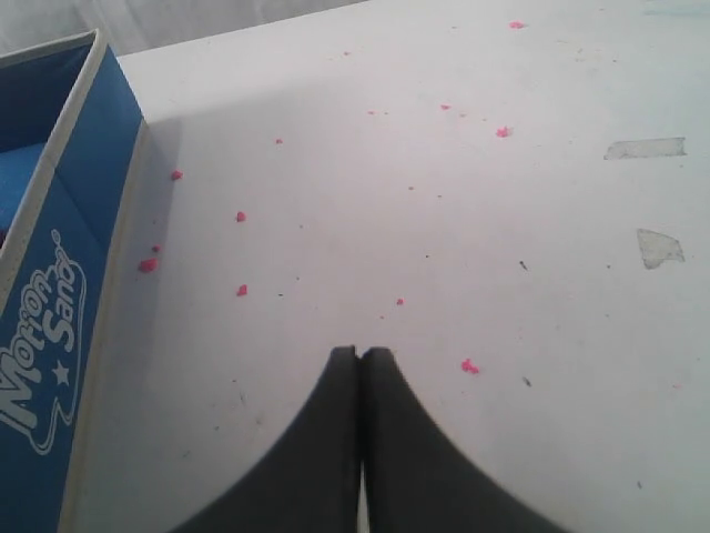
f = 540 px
Operator: Determine the distance from the blue cardboard box near (56, 312) to the surface at (112, 20). (Unit: inches) Tell me briefly.
Robot: Around 18.0 in.
Operator: Depth order question: does the blue cardboard box near (56, 312) come after the surface at (70, 76) going away from the camera?
Robot: nope
Operator: The surface at (26, 107): less than 25 in from camera?
Robot: yep
Operator: is the surface at (399, 262) further away than 5 in from cam
Robot: yep
Operator: Straight-line distance, the surface at (26, 107) to the surface at (602, 491), in inches? Tell me briefly.
Robot: 18.8 in
Operator: Please identify which of the surface at (602, 491) and the surface at (112, 20) is nearest the camera. Tell me briefly.
Robot: Should be the surface at (602, 491).
